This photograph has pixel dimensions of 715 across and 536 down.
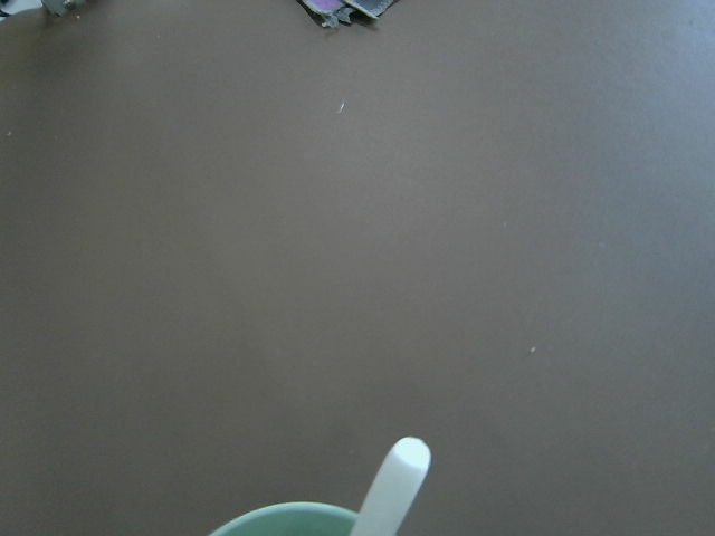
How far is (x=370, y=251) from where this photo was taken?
12.66 inches

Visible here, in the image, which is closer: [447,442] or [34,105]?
[447,442]

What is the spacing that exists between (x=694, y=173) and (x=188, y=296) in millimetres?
321

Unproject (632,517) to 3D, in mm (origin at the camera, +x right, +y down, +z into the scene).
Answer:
(131, 121, 246)

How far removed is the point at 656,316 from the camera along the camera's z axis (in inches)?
11.14

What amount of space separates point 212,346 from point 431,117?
209mm

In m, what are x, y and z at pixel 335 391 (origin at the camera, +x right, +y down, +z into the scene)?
(-0.013, 0.070, 0.290)

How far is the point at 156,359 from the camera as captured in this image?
0.312 meters

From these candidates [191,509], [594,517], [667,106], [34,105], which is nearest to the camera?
[594,517]

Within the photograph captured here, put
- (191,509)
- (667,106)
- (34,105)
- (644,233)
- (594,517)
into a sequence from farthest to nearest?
1. (34,105)
2. (667,106)
3. (644,233)
4. (191,509)
5. (594,517)

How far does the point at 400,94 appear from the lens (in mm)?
368

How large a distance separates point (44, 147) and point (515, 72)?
0.354m

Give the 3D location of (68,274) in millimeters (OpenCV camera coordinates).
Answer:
(-193, 5, 344)

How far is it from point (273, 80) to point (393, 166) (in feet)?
0.402

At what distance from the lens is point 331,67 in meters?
0.386

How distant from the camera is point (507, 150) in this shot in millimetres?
338

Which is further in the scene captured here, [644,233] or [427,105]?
[427,105]

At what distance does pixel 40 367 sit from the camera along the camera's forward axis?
32.0 cm

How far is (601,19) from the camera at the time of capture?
371 mm

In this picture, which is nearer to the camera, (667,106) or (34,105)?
(667,106)

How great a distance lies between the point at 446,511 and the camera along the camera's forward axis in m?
0.258

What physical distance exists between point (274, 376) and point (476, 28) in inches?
11.38

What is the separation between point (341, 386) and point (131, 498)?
0.423 ft
